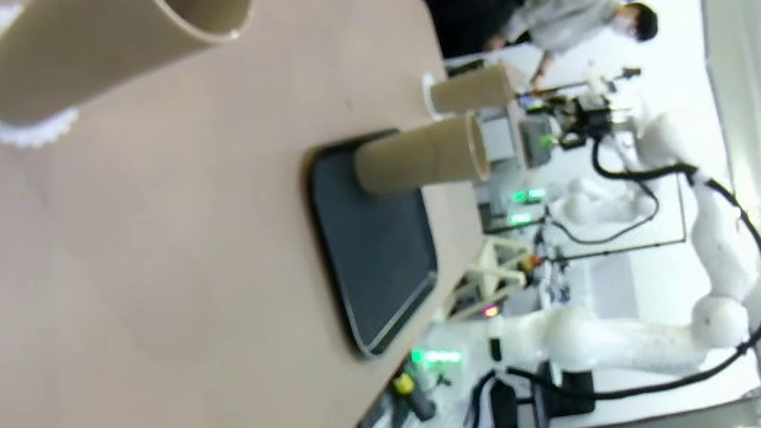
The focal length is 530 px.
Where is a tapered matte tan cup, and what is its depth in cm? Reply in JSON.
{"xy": [438, 152], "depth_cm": 60.9}
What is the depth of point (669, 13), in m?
3.168
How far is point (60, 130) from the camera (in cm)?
28.8
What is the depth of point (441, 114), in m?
1.039
